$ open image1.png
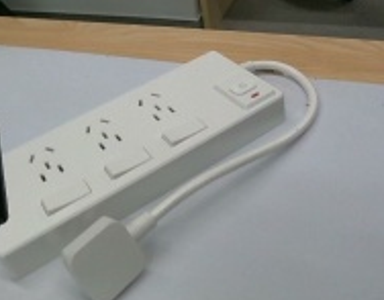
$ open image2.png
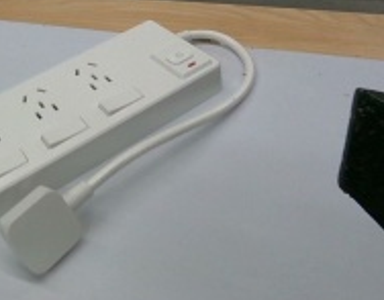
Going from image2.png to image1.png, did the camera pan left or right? left
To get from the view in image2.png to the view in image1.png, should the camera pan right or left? left
